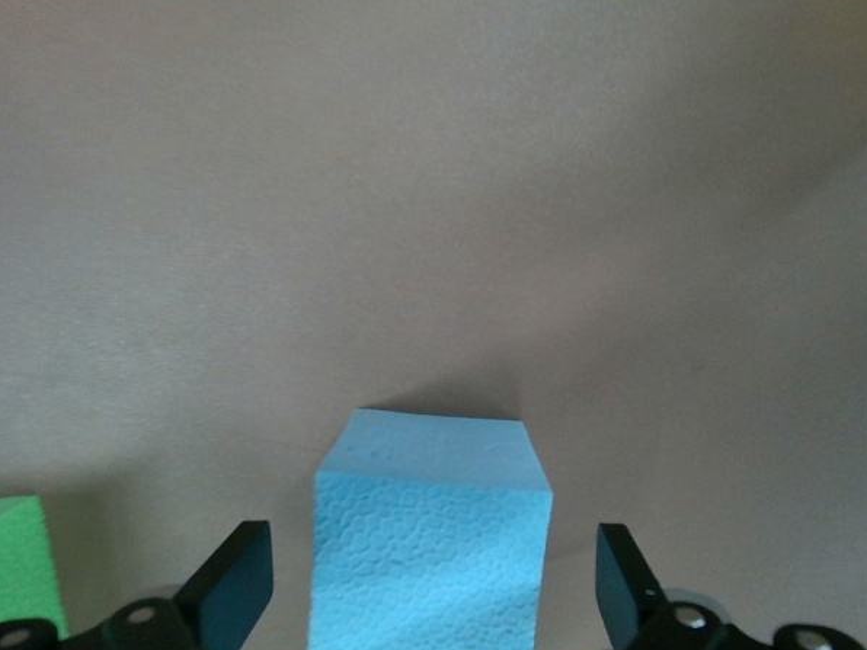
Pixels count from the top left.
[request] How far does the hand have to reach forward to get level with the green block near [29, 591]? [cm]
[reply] 2.2
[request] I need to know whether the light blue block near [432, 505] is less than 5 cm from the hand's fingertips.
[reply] Yes
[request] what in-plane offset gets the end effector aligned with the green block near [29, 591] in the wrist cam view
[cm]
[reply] left: 13.8; down: 2.3
